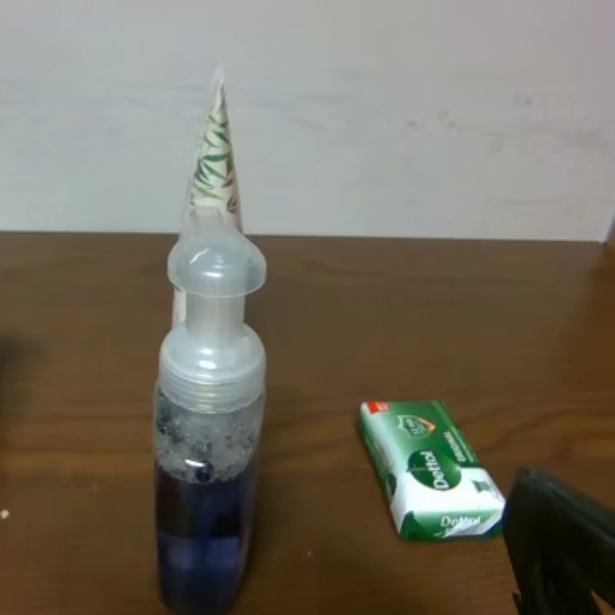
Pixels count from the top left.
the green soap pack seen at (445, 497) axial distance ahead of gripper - 14.4 cm
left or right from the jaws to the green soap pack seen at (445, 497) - Right
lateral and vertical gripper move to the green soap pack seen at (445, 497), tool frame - 10.9 cm to the right / 13.5 cm down
